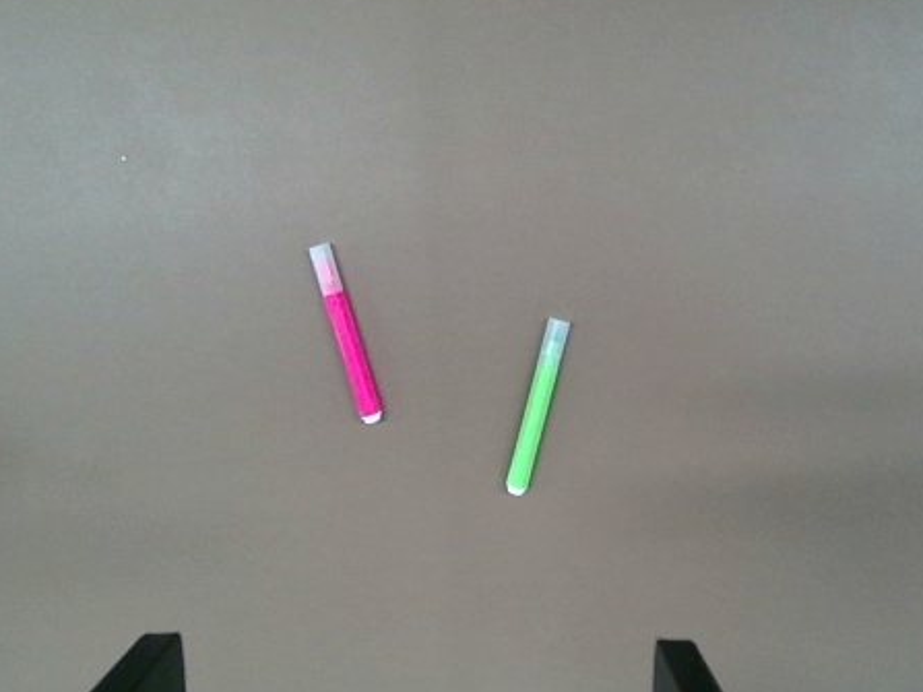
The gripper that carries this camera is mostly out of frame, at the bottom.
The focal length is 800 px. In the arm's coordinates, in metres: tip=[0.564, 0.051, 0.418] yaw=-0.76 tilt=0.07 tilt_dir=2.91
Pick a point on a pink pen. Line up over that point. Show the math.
Pink pen: at (325, 267)
Spot straight below the gripper: (494, 363)
Offset right in the picture ≈ -0.118 m
Offset up in the picture ≈ 0.069 m
Picture right, in the arm's axes = (cos(yaw), sin(yaw)) = (cos(-0.76), sin(-0.76)) = (0.725, -0.689)
Picture up, in the arm's axes = (-sin(yaw), cos(yaw)) = (0.689, 0.725)
Move = offset right × picture right + offset up × picture up = -0.118 × (0.725, -0.689) + 0.069 × (0.689, 0.725) = (-0.038, 0.131) m
Goal = tip + move = (0.564, 0.051) + (-0.038, 0.131) = (0.526, 0.182) m
Distance to move = √((-0.038)² + 0.131²) = 0.136 m
Lined up already (within 0.02 m)? 0.136 ≥ 0.02, so no
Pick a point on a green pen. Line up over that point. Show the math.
Green pen: at (554, 335)
Spot straight below the gripper: (494, 363)
Offset right in the picture ≈ 0.042 m
Offset up in the picture ≈ 0.021 m
Picture right, in the arm's axes = (cos(yaw), sin(yaw)) = (cos(-0.76), sin(-0.76)) = (0.725, -0.689)
Picture up, in the arm's axes = (-sin(yaw), cos(yaw)) = (0.689, 0.725)
Move = offset right × picture right + offset up × picture up = 0.042 × (0.725, -0.689) + 0.021 × (0.689, 0.725) = (0.045, -0.014) m
Goal = tip + move = (0.564, 0.051) + (0.045, -0.014) = (0.609, 0.037) m
Distance to move = √(0.045² + (-0.014)²) = 0.047 m
Lined up already (within 0.02 m)? 0.047 ≥ 0.02, so no
